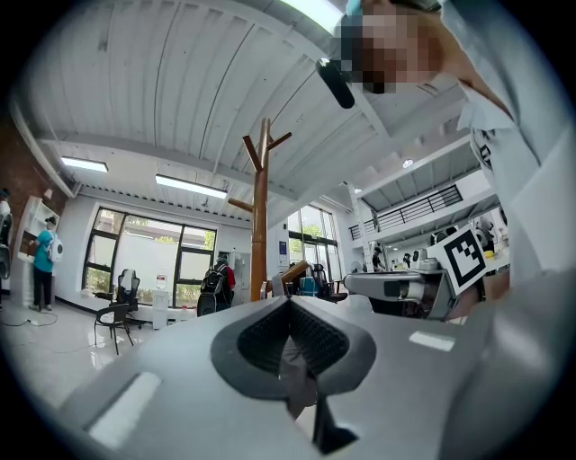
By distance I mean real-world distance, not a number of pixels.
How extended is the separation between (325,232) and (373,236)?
4775 millimetres

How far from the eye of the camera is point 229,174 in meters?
2.04

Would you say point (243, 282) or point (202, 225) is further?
point (202, 225)

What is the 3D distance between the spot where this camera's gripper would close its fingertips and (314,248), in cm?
541.5

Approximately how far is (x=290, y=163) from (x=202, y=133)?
4.591ft

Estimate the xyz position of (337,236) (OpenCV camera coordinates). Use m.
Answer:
(2.175, 0.304, 5.796)

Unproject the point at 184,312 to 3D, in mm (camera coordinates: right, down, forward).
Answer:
(-2324, 1858, 2350)

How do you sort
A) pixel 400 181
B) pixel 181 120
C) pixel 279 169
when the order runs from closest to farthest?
pixel 400 181
pixel 181 120
pixel 279 169

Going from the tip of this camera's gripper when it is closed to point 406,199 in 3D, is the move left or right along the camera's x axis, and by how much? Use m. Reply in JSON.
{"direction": "right", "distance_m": 1.356}

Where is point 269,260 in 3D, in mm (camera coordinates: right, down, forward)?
(-543, 914, 4027)

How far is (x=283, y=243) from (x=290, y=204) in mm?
1974

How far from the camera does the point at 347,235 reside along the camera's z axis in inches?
246.26

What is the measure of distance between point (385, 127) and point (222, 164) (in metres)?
2.55

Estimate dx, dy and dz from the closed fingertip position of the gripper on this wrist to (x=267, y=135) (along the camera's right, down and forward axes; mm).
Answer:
(-74, -370, 288)

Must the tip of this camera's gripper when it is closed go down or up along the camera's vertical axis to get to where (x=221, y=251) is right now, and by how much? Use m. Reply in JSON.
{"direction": "down", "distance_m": 0.469}

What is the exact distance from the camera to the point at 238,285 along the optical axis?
2.98 meters

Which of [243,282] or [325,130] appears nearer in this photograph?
[325,130]

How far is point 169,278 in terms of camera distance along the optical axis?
259.7cm

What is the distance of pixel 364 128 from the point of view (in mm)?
1487

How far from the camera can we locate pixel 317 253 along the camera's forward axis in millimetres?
5231

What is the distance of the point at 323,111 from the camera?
1.33m

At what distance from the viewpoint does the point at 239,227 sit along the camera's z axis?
398.0 cm

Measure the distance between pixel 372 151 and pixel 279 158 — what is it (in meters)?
1.41

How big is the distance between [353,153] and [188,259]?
14.199 feet

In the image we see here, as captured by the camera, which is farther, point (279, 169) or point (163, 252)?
point (163, 252)

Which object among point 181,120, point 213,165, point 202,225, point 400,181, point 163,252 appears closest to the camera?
point 400,181

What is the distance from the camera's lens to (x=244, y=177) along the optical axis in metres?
2.21
